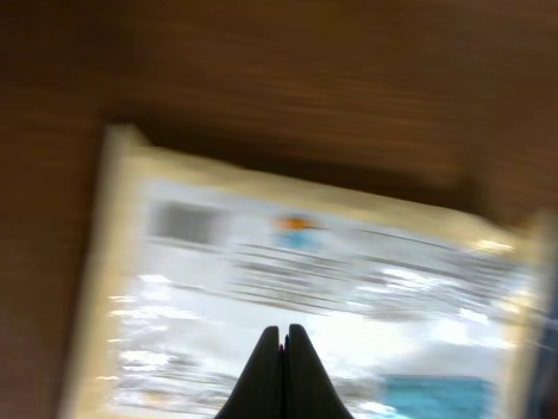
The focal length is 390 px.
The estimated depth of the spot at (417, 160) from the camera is 20.1 centimetres.
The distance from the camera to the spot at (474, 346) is 21.0 centimetres.
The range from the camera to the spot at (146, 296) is 19.0 centimetres.
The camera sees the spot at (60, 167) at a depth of 18.2 centimetres.
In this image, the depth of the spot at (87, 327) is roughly 18.8 centimetres.
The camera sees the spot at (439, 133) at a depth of 20.1 centimetres.
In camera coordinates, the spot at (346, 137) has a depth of 19.6 centimetres.
